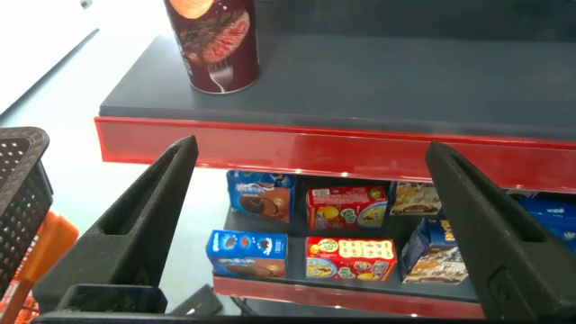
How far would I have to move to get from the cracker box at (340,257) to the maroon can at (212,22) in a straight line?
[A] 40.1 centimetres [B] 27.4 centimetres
[A]
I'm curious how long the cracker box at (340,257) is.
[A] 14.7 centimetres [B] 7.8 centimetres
[A]
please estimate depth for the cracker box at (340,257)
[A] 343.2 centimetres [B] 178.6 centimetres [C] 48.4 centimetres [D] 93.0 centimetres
[C]
